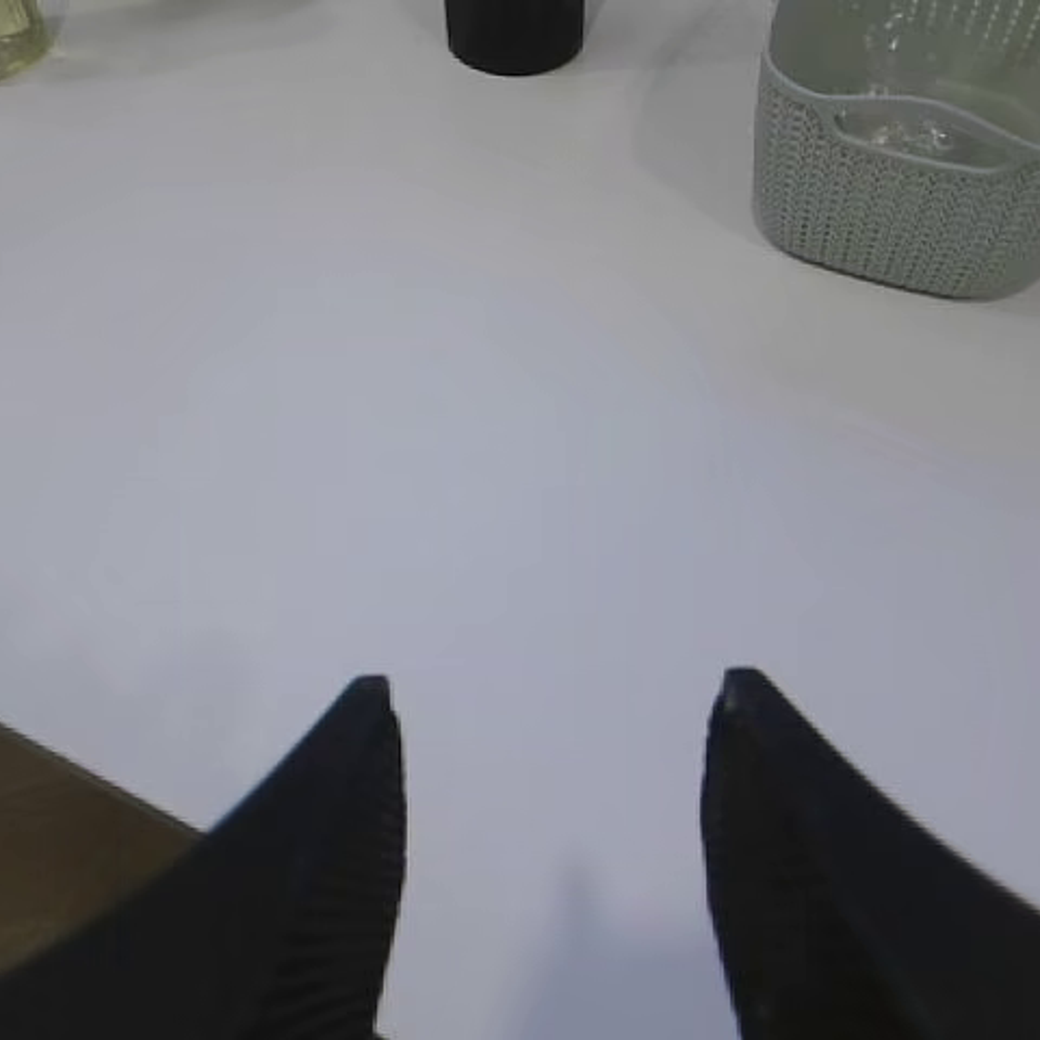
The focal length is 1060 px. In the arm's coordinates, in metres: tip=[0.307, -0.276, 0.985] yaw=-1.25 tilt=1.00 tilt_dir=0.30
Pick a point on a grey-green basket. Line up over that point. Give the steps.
Grey-green basket: pixel (934, 196)
Going straight down, the gripper lands at: (506, 983)
Offset right in the image ~ 0.173 m
Offset up in the image ~ 0.288 m
Image right, in the arm's axes = (cos(yaw), sin(yaw)) = (cos(-1.25), sin(-1.25)) = (0.315, -0.949)
Image up, in the arm's axes = (-sin(yaw), cos(yaw)) = (0.949, 0.315)
Move = offset right * image right + offset up * image up = 0.173 * (0.315, -0.949) + 0.288 * (0.949, 0.315) = (0.328, -0.073) m
Goal = tip + move = (0.307, -0.276) + (0.328, -0.073) = (0.635, -0.349) m
Distance to move = sqrt(0.328**2 + (-0.073)**2) = 0.336 m
Lined up already (within 0.02 m)? 0.336 >= 0.02, so no
